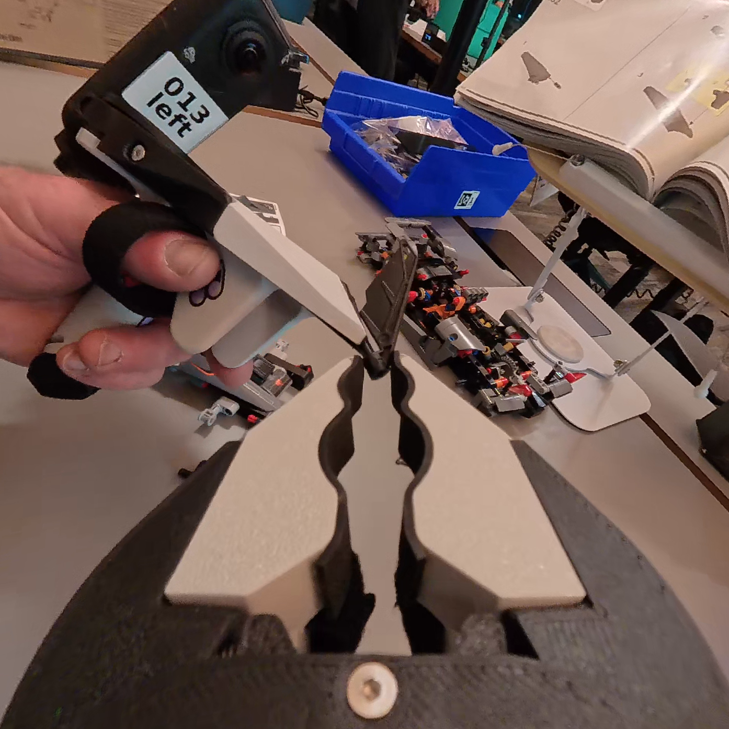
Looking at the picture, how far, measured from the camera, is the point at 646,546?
338 millimetres

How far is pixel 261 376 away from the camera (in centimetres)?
30.0

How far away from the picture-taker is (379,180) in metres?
0.603

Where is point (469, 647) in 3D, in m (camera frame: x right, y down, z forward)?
(0.014, 0.038, 0.053)

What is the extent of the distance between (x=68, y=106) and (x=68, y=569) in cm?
21.5

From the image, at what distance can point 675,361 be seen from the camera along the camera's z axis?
0.963m

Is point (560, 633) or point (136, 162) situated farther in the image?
point (136, 162)

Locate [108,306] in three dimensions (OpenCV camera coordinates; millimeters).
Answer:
(-110, -23, 188)

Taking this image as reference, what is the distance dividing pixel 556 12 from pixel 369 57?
7.351 feet

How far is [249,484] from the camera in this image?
0.082 m

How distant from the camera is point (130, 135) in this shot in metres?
0.157

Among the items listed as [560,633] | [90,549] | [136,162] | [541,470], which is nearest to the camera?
[560,633]

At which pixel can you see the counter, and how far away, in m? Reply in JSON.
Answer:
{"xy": [59, 483], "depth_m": 0.231}

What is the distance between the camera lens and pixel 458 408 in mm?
104

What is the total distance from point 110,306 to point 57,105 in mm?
471

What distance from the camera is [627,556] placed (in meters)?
0.066

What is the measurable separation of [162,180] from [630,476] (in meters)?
0.444

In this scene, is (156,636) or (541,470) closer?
(156,636)
